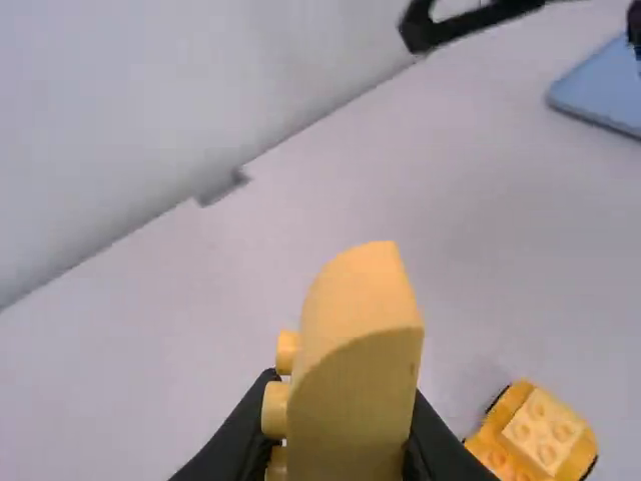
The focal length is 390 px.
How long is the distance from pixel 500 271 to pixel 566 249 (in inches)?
2.62

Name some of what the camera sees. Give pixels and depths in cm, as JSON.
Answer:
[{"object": "curved yellow brick", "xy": [353, 351], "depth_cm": 6.4}]

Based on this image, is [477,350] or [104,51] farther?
[104,51]

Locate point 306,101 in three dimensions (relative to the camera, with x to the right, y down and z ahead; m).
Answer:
(-0.030, -0.191, 0.523)

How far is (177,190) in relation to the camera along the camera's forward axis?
1.534 feet

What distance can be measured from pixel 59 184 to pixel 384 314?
16.66 inches

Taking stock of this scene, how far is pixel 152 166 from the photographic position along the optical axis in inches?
17.03

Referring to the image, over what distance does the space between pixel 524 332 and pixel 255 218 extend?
0.28 meters

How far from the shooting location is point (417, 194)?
414 mm

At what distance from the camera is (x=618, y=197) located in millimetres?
380

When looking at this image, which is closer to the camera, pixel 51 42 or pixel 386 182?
pixel 51 42

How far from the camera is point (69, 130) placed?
0.36 m

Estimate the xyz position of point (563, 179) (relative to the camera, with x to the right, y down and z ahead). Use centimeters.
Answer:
(24.3, -6.7, 40.3)

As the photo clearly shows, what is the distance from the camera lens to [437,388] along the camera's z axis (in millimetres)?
286

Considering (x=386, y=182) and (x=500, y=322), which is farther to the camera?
(x=386, y=182)

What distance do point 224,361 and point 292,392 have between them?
273mm

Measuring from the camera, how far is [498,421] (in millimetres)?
244

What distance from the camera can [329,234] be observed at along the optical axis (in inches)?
15.45
